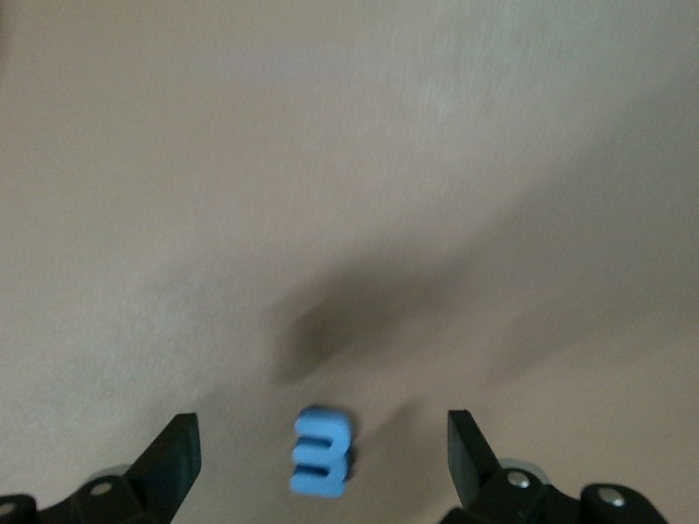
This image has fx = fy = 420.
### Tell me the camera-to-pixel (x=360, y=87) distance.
16.7 centimeters

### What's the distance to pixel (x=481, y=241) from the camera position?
17.4 centimeters

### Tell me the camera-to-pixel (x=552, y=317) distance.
17.7 centimeters

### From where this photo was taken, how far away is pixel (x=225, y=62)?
16.8 centimeters

